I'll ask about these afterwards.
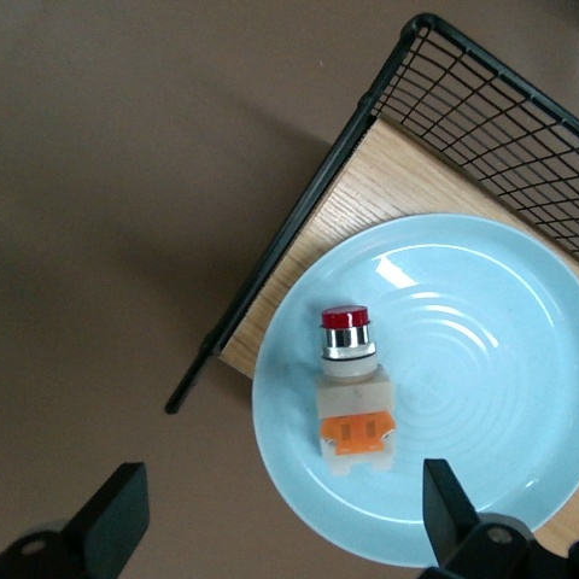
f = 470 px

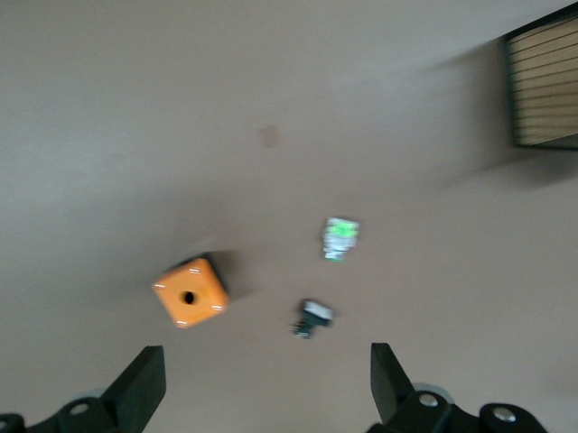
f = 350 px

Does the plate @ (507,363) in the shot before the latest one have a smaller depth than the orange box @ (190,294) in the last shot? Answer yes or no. yes
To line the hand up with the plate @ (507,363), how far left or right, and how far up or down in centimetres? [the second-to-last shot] 11.3 centimetres right; 1.7 centimetres up
